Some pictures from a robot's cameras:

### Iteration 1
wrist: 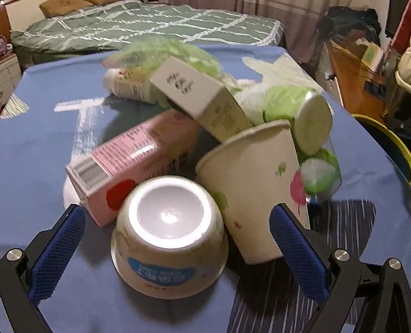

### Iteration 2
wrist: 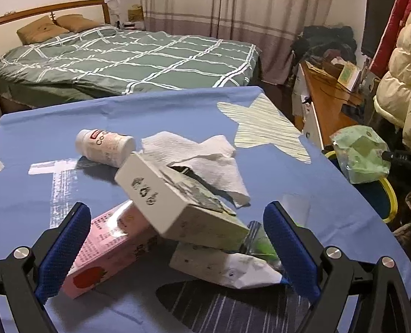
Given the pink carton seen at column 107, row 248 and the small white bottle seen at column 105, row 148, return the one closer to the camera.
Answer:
pink carton
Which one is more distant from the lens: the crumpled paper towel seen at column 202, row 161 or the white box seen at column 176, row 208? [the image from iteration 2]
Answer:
crumpled paper towel
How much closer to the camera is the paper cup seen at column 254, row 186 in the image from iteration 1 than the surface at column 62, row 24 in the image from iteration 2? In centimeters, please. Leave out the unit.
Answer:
149.9
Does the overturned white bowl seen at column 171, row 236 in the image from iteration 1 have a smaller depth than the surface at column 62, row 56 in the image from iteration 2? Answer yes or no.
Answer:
yes
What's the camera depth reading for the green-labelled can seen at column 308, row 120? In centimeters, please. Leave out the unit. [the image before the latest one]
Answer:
16.7
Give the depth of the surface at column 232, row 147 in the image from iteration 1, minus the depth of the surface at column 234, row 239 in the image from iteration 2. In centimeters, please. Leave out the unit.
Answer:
-6.3
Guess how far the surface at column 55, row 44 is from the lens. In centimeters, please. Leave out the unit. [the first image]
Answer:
104.6
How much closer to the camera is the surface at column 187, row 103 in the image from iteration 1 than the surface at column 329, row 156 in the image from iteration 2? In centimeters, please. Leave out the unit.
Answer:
32.2
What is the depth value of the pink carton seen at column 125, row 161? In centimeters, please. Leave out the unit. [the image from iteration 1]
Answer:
16.1
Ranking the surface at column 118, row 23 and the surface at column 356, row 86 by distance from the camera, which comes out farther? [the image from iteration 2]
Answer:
surface at column 118, row 23
